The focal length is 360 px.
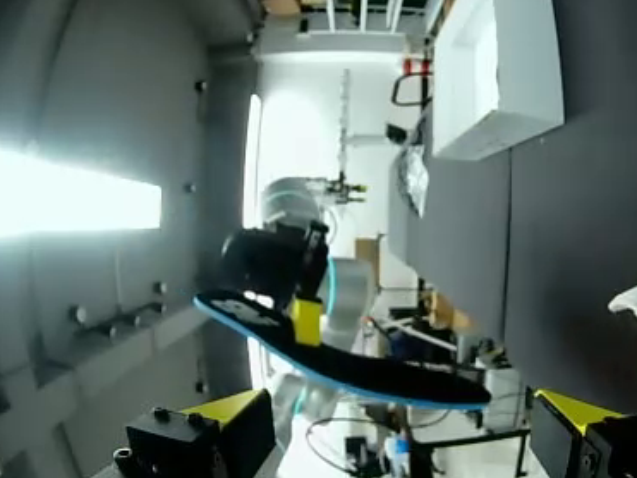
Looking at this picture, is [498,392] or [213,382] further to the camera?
[213,382]

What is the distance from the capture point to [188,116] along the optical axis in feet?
14.459

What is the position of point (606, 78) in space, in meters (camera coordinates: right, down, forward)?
(0.300, -0.190, 0.278)

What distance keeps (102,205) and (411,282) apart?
12.670ft

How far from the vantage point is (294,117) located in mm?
4959

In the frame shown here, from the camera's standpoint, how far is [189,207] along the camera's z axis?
470.3cm

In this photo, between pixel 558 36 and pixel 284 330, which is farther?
pixel 558 36

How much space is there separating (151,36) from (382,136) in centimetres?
288.8

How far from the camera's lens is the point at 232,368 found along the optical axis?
4.996 metres

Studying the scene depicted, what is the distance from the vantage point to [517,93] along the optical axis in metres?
0.382

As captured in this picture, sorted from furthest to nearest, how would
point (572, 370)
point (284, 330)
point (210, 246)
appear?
point (210, 246) > point (572, 370) > point (284, 330)

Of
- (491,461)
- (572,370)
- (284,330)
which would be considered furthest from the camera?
(491,461)

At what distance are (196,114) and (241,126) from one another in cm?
67.2

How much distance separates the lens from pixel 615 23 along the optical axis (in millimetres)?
244

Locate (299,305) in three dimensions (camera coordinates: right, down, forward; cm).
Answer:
(-1.7, 5.6, 31.1)

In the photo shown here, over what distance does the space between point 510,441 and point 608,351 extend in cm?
220.2

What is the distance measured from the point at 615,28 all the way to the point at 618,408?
0.416 metres

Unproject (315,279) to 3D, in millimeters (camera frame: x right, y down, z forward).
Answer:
(-4, 41, 372)

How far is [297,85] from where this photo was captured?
496.3 centimetres

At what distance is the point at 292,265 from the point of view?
37.0 cm

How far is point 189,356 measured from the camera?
14.724ft

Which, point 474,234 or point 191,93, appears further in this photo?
point 191,93

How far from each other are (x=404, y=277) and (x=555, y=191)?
437.7 centimetres
